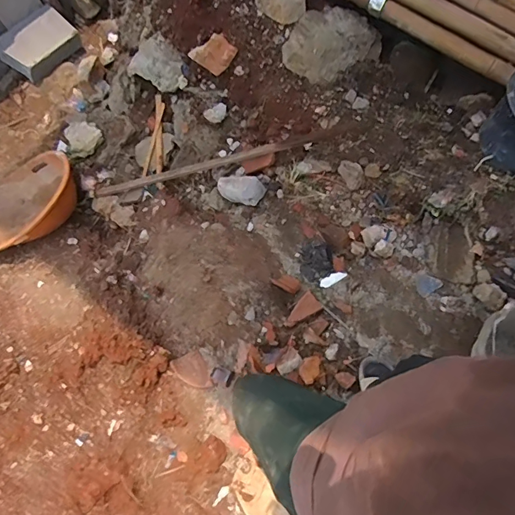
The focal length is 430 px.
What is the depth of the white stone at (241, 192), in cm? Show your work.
Edges: (217, 183), (265, 193)
Physical size: about 16.9 cm
Size in the image = sqrt((265 - 217)^2 + (193 - 183)^2) = 49 px
Depth = focal length * physical size / size in the image = 430 * 16.9 / 49 = 148.3 cm
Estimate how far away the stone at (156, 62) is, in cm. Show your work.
Edges: (132, 56), (186, 84)
Physical size: about 24.8 cm
Size in the image = sqrt((186 - 132)^2 + (84 - 56)^2) = 61 px
Depth = focal length * physical size / size in the image = 430 * 24.8 / 61 = 174.8 cm
